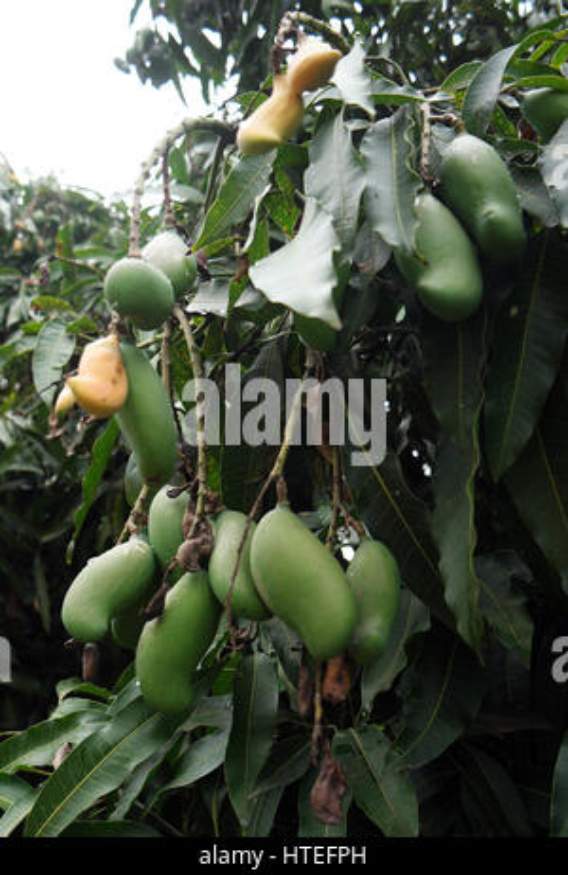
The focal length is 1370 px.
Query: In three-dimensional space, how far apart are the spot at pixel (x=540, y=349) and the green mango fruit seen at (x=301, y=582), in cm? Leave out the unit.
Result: 28.8
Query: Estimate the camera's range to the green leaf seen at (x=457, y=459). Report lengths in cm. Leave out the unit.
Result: 106.7
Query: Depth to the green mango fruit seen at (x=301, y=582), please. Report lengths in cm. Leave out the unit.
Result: 96.5
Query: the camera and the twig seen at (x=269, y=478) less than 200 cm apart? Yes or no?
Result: Yes
